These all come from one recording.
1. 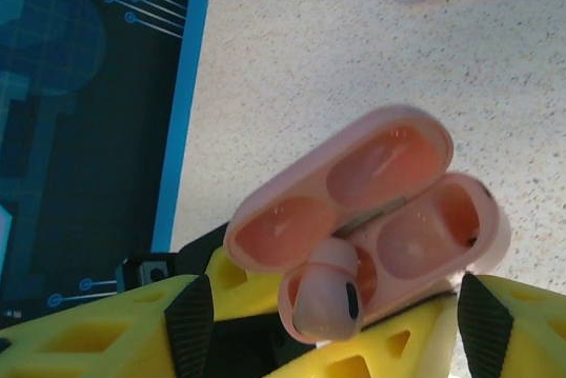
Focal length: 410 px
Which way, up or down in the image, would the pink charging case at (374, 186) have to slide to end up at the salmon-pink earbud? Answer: Down.
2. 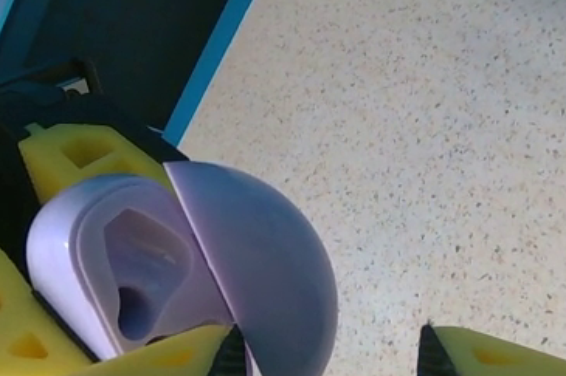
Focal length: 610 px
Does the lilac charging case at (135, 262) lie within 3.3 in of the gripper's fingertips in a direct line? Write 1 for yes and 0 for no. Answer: 1
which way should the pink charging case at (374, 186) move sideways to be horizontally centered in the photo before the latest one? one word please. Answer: Left.
